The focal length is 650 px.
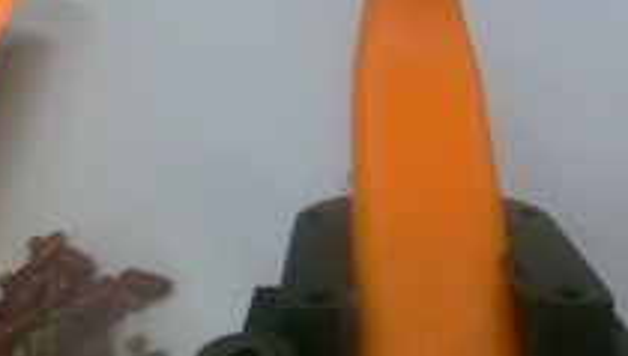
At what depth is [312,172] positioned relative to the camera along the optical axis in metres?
0.226

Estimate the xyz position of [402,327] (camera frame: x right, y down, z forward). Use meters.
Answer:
(0.012, 0.020, 0.084)

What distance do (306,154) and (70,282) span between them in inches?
3.45

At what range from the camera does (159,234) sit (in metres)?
0.214

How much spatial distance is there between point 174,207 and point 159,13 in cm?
11.6

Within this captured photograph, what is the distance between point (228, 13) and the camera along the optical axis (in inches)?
11.57

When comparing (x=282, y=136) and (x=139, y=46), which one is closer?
(x=282, y=136)

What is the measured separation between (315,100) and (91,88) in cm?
9.2

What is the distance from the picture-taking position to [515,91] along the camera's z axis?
0.243 metres

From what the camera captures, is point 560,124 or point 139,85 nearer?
point 560,124

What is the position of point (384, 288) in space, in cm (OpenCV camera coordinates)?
(1.0, 1.5, 8.9)

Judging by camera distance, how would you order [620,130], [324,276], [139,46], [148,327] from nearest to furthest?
[324,276]
[148,327]
[620,130]
[139,46]

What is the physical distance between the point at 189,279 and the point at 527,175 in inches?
4.55

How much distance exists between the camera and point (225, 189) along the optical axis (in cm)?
22.5

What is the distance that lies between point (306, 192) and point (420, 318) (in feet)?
0.450

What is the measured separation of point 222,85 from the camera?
26.1 centimetres

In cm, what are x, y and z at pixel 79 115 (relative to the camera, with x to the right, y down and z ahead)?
(-9.0, -2.4, 25.8)

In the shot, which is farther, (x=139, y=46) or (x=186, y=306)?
(x=139, y=46)

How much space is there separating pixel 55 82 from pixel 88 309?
0.115 metres

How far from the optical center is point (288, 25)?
0.283 metres

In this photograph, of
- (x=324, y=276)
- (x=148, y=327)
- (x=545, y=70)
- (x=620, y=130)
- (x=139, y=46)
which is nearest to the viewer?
(x=324, y=276)

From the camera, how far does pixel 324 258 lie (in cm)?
9.2

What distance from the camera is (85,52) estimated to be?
285 millimetres
